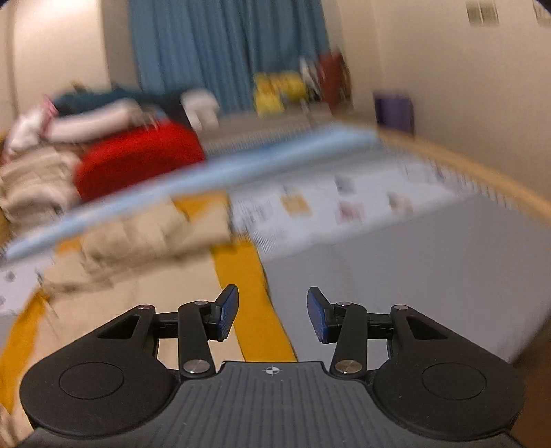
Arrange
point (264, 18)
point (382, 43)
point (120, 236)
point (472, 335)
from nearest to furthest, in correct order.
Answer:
1. point (472, 335)
2. point (120, 236)
3. point (382, 43)
4. point (264, 18)

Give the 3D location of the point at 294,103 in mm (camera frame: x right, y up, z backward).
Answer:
(138, 823, -1497)

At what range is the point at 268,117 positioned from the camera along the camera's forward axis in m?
1.43

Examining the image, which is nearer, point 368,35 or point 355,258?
point 355,258

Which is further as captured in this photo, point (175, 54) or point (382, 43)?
point (175, 54)

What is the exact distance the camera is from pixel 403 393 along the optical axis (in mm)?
44

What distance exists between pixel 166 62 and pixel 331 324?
7.601 ft

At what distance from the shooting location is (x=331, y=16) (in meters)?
1.25

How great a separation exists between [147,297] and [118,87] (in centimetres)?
113.8

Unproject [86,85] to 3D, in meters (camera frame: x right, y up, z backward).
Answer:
(-1.144, 0.904, -1.074)

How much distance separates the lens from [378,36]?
46.97 inches

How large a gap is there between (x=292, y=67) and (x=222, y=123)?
3.389ft

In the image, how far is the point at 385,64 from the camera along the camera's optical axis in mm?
1266

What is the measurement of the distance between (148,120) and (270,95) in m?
0.83

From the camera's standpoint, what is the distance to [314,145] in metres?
1.03

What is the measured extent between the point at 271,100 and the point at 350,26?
74.4 cm

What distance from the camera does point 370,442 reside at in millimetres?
33

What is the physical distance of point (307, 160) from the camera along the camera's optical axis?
3.241 ft

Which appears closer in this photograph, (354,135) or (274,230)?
(274,230)

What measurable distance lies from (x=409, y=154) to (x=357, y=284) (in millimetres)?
744

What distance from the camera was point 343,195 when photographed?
0.67 meters

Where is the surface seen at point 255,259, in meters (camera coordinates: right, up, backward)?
(-0.031, -0.047, -0.448)

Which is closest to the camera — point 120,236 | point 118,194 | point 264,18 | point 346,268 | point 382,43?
point 346,268
